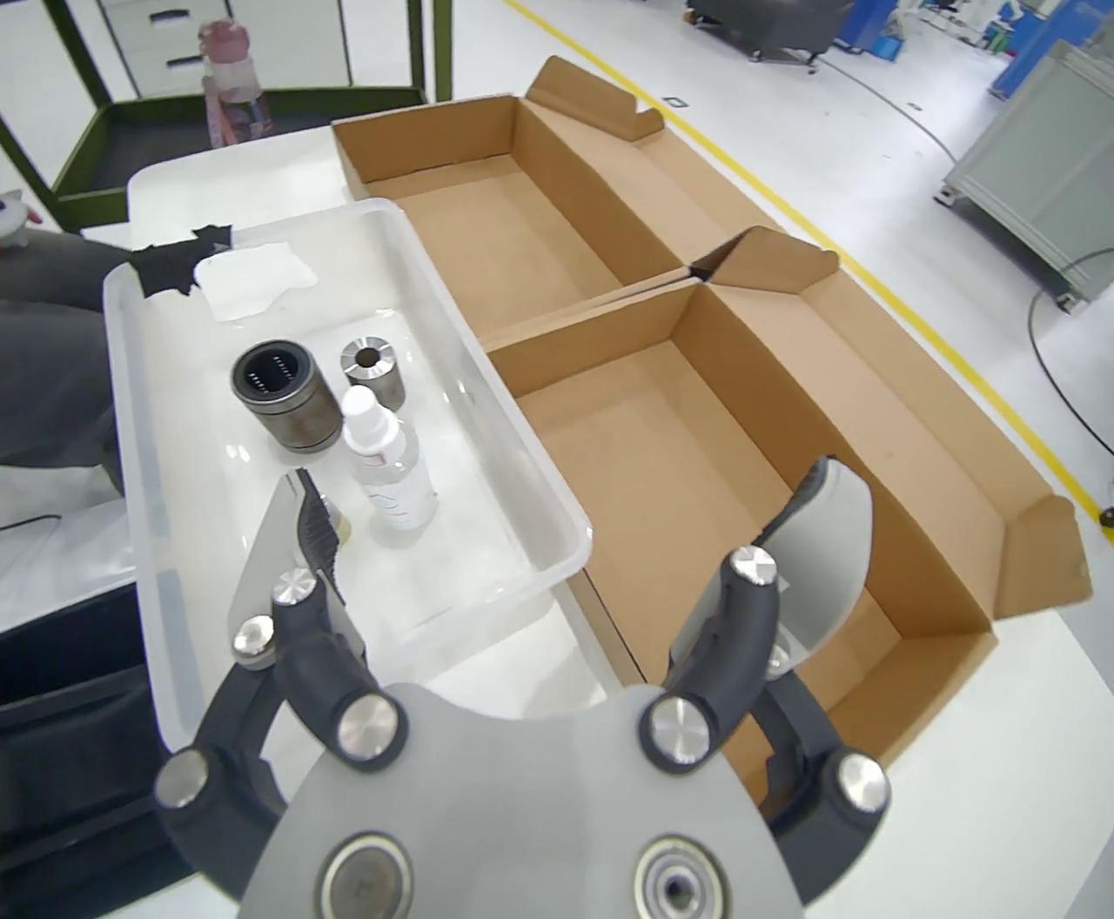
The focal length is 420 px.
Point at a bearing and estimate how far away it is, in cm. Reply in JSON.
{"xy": [285, 391], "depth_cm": 25.6}
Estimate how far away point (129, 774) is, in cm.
42.4
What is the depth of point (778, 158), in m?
1.975
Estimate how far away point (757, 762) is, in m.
0.248
